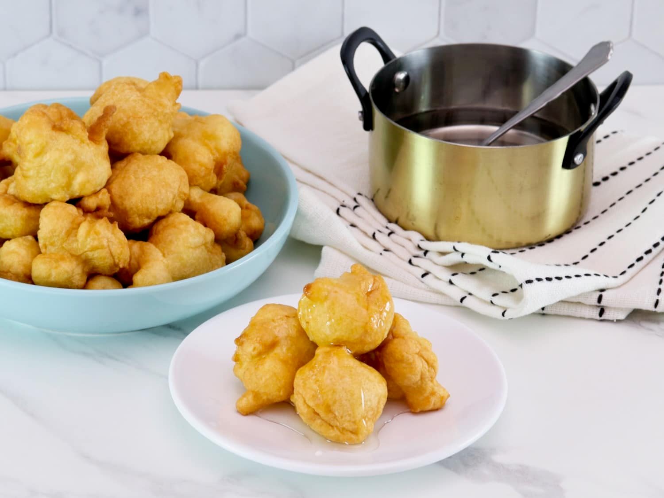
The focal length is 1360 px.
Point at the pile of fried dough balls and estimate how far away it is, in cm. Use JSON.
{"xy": [336, 358], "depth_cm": 63.5}
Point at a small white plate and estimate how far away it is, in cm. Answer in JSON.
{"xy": [312, 451], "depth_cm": 63.2}
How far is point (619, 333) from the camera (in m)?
0.755
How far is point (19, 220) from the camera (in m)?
0.703
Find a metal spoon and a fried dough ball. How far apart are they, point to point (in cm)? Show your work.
Metal spoon: at (558, 86), depth ≈ 82.3 cm
Fried dough ball: at (269, 357), depth ≈ 65.3 cm
Offset in the image plane ≈ 22.5 cm
Depth offset = 82.3 − 65.3 = 17.0 cm
Straight-line distance = √(offset in the image plane² + depth offset²) = √(22.5² + 17.0²) = 28.2 cm
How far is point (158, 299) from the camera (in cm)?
69.2
